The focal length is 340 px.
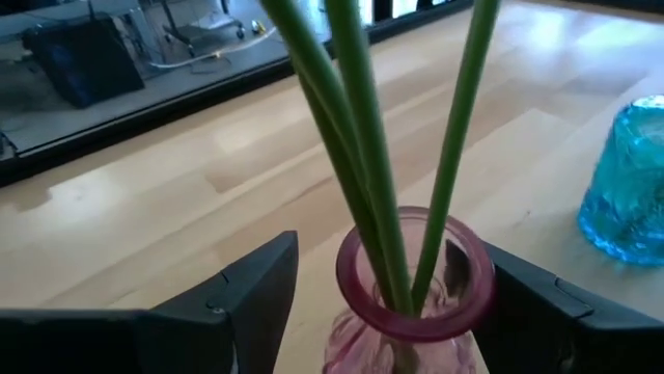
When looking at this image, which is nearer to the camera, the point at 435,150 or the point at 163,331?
the point at 163,331

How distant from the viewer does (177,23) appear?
9.947ft

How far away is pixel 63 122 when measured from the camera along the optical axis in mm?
2156

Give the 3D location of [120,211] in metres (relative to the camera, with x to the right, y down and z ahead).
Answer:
(-0.171, 0.017, 0.265)

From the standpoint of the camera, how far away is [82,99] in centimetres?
227.6

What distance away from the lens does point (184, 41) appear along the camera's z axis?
2915 mm

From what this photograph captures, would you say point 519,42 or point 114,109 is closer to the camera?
point 519,42

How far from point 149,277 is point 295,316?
0.102m

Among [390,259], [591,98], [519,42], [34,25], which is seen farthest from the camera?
[34,25]

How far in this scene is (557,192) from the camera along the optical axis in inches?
9.79

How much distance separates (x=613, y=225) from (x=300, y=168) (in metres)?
0.218

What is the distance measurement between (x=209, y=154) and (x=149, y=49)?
2.916 meters

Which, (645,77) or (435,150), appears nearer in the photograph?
(435,150)

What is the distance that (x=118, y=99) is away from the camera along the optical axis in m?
2.390

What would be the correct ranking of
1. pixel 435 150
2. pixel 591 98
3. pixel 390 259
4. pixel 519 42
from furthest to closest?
pixel 519 42 → pixel 591 98 → pixel 435 150 → pixel 390 259

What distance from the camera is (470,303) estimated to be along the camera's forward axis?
0.074 metres

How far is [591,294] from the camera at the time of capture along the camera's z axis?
65 millimetres

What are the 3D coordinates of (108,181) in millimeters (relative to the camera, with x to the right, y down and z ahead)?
(-200, -8, 293)

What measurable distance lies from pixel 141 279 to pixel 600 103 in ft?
1.416

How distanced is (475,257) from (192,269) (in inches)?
7.55

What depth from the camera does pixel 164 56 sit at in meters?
2.843

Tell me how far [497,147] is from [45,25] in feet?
9.319

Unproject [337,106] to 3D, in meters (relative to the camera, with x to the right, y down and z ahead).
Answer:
(0.000, -0.015, 0.059)
